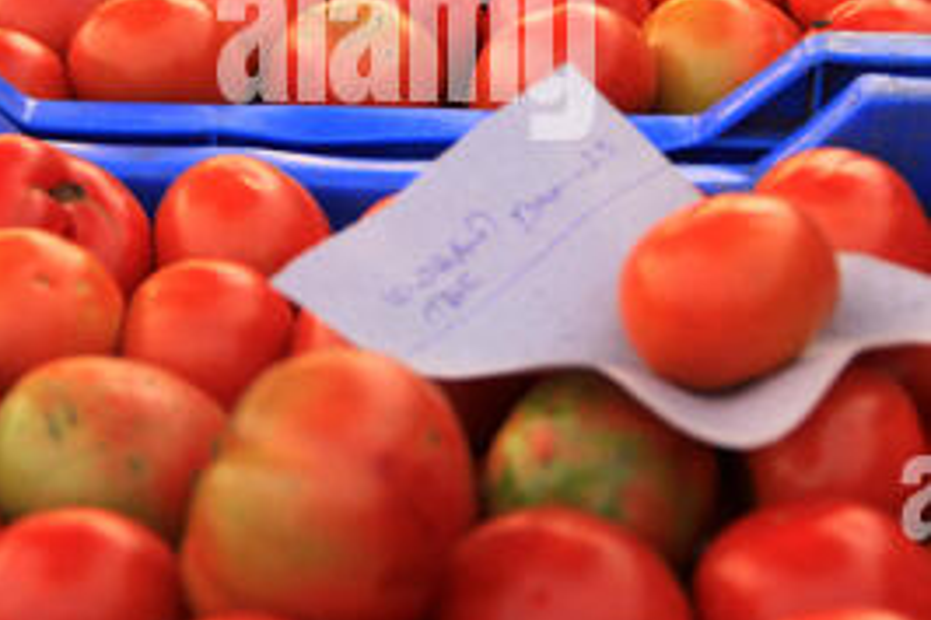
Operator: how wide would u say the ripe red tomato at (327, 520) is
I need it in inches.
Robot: 3.2in
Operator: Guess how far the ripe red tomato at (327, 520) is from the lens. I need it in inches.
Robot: 35.0in
